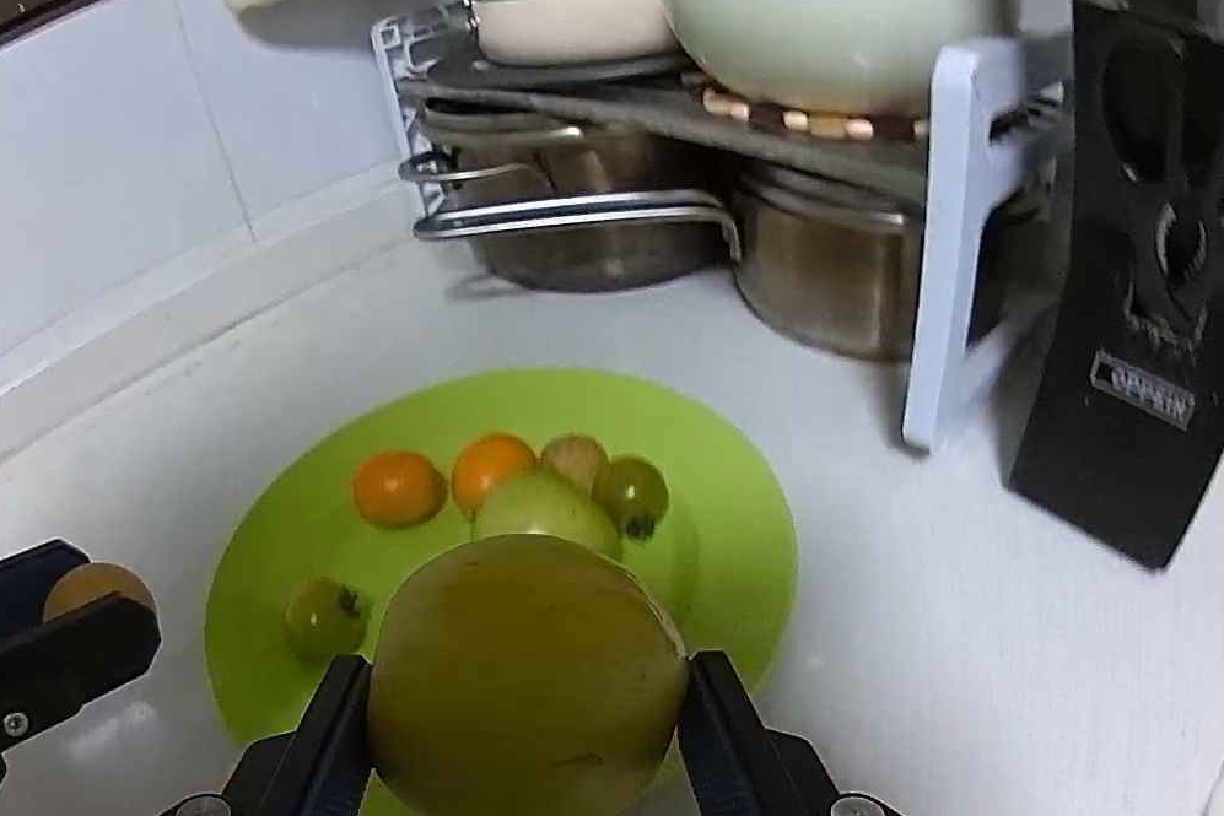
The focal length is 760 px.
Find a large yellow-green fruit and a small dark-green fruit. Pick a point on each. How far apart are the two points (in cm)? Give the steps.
Large yellow-green fruit: at (527, 688), depth ≈ 9.8 cm
Small dark-green fruit: at (632, 492), depth ≈ 26.9 cm
Gap in the image plane ≈ 4.3 cm
Depth gap = 26.9 − 9.8 = 17.1 cm
Total distance = √(gap in the image plane² + depth gap²) = √(4.3² + 17.1²) = 17.6 cm
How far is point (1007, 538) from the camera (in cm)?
25.0
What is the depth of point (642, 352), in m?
0.385
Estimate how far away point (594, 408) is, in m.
0.329
